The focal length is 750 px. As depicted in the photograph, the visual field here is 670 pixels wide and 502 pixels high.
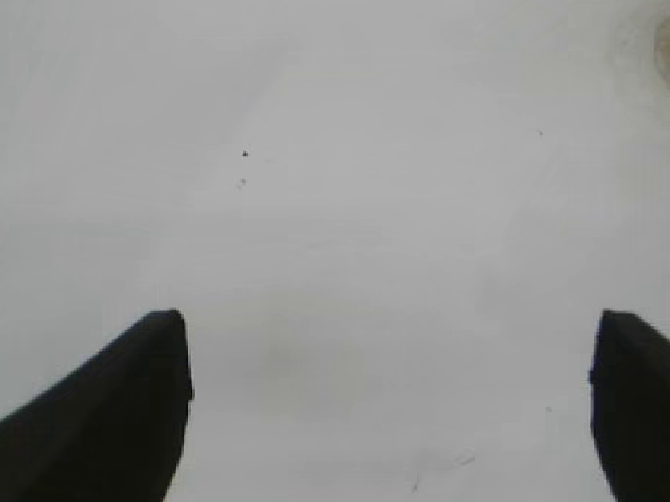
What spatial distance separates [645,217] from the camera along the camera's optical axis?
1.282 ft

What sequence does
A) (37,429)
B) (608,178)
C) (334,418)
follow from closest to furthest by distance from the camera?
(37,429), (334,418), (608,178)

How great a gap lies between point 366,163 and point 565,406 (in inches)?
6.65

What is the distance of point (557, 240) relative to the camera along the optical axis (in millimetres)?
387

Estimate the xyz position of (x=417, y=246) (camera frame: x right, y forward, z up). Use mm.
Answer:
(43, 392, 2)

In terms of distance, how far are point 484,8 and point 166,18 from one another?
21.0 cm

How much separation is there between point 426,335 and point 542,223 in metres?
0.091

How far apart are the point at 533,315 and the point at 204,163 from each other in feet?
0.654

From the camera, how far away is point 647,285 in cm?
36.9

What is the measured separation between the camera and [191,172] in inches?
16.81

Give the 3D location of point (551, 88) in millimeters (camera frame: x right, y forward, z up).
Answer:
(131, 444, 99)

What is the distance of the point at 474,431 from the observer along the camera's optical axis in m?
0.339

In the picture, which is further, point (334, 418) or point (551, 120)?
point (551, 120)

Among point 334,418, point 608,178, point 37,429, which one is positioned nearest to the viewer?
point 37,429

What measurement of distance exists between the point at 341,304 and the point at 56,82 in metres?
0.237

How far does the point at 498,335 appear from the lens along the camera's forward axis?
362mm

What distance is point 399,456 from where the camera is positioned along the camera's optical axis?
336 millimetres

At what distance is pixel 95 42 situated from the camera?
488mm

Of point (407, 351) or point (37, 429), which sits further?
point (407, 351)

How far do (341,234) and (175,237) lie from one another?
0.286 feet

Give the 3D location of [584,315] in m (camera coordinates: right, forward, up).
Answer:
(0.122, 0.363, -0.031)

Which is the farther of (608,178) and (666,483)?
(608,178)

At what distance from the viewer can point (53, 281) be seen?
396 millimetres
